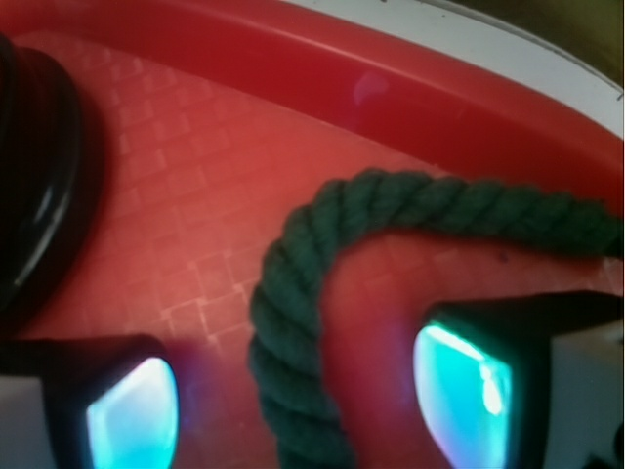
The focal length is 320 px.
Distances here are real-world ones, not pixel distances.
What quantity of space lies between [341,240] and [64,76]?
80 mm

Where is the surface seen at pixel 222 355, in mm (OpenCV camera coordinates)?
(-15, 24, 66)

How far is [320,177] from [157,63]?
2.31 inches

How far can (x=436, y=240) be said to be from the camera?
7.1 centimetres

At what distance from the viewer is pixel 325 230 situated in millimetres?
63

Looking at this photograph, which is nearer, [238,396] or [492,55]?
[238,396]

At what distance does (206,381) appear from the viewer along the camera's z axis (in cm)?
6.4

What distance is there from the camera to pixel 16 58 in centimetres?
6.2

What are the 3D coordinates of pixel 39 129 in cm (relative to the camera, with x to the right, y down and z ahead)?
(-5.5, -2.3, 6.4)

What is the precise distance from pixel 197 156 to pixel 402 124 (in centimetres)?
5.0

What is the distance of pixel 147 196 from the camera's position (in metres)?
0.08

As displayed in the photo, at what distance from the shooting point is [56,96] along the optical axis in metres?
0.07

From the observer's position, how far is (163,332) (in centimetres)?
6.7

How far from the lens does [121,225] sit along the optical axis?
0.245 ft

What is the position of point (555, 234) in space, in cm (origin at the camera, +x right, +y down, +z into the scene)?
(5.2, -0.1, 6.2)

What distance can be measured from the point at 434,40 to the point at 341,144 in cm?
4.8

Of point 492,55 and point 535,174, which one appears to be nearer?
point 535,174

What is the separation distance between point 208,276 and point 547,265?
76 millimetres

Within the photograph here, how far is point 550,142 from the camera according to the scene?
0.204 feet

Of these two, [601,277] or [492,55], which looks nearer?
[601,277]

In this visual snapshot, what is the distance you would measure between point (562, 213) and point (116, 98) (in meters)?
0.11
